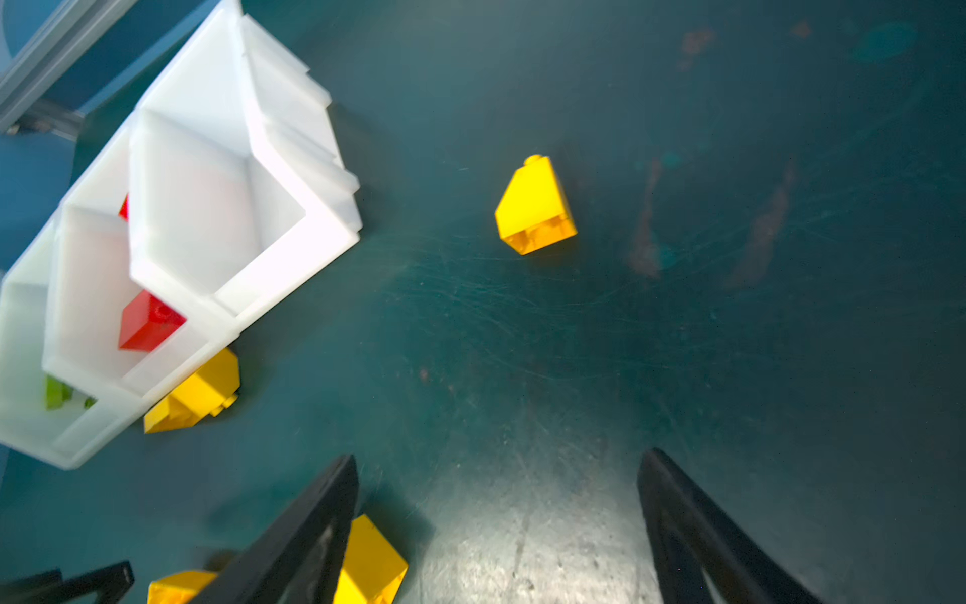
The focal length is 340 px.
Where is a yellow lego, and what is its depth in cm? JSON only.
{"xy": [535, 221], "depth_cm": 15.7}
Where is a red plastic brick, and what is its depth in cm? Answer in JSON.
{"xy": [149, 319], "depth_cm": 23.8}
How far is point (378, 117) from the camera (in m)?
0.259
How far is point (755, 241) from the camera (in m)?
0.146
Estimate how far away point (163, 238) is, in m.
0.222
